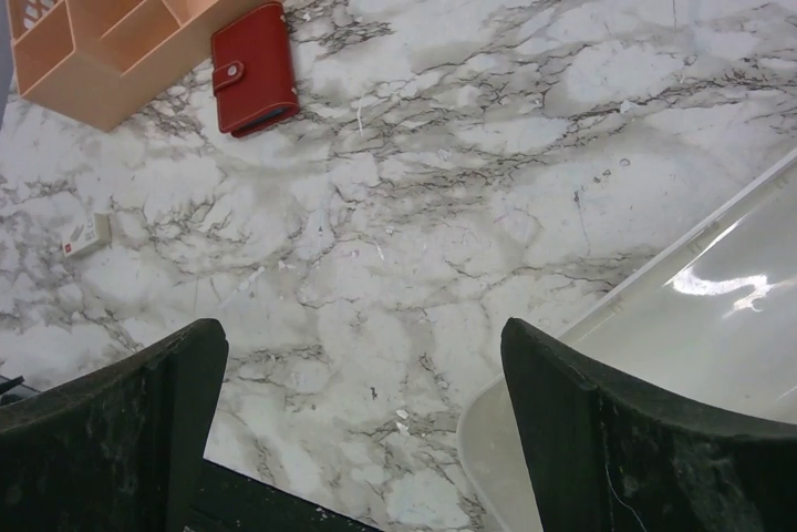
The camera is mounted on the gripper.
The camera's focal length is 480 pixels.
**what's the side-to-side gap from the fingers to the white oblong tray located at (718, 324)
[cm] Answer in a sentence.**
Compared with the fingertips, the white oblong tray located at (718, 324) sits off to the side by 20.0 cm to the right.

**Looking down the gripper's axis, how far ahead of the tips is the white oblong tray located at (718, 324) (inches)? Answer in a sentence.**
Depth-wise, along the approach, the white oblong tray located at (718, 324) lies in front of the fingers by 2.7 in.

